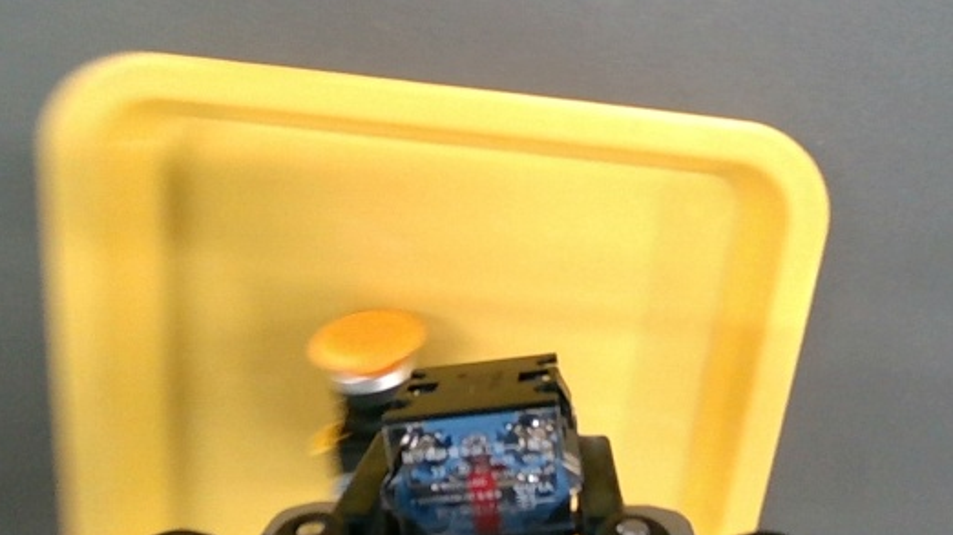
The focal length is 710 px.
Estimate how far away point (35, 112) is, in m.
0.256
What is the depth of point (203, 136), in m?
0.257
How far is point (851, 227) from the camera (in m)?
0.284
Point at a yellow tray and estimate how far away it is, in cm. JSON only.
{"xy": [232, 205], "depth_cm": 26.5}
